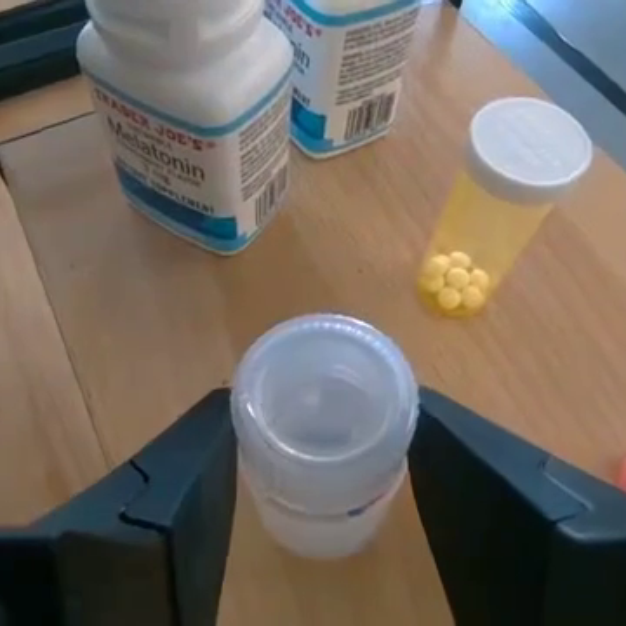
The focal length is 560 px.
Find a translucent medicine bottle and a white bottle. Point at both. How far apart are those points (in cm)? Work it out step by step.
Translucent medicine bottle: at (529, 157), depth ≈ 12.0 cm
White bottle: at (185, 59), depth ≈ 12.1 cm
Offset across the image ≈ 7.7 cm
Depth offset = 12.1 − 12.0 = 0.1 cm
Total distance = √(offset across the image² + depth offset²) = √(7.7² + 0.1²) = 7.7 cm
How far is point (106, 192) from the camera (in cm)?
19.1
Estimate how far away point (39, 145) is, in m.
0.202
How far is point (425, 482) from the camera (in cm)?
9.4
